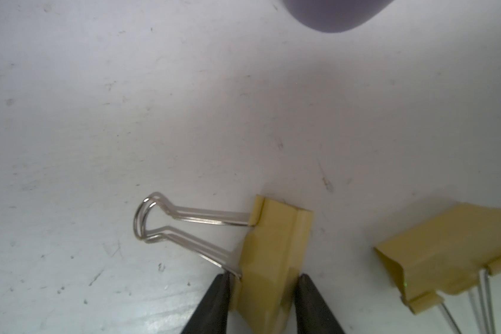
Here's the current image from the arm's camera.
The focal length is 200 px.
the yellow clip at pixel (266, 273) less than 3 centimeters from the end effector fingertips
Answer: Yes.
